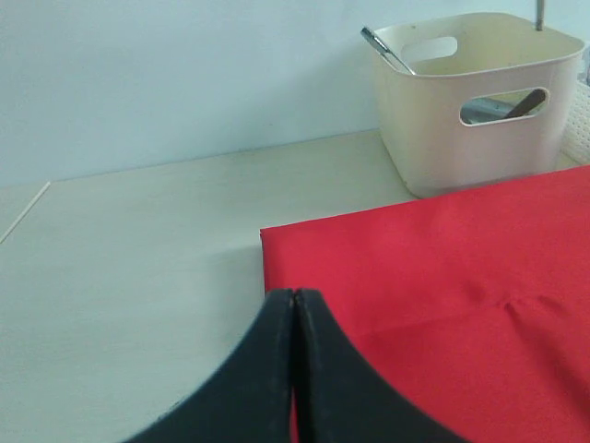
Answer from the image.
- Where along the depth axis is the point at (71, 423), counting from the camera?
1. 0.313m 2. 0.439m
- 1
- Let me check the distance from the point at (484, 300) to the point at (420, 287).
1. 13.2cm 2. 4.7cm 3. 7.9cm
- 2
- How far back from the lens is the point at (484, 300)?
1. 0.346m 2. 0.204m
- 1
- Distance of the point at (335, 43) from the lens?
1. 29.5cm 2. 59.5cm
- 2
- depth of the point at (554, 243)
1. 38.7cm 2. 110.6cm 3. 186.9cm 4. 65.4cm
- 1
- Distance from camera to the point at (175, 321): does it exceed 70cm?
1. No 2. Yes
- 1
